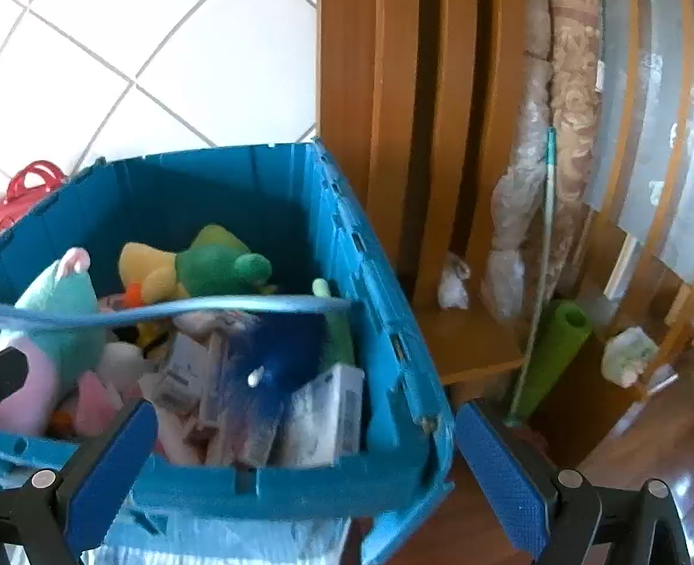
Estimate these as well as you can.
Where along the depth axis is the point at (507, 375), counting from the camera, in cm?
Depth: 117.0cm.

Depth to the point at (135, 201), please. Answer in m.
Approximately 0.584m.

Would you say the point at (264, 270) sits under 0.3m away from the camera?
Nope

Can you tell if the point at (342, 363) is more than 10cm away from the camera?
Yep

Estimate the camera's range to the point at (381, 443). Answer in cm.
16.7cm.

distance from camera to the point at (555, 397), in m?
The camera is 1.187m from the point at (555, 397).

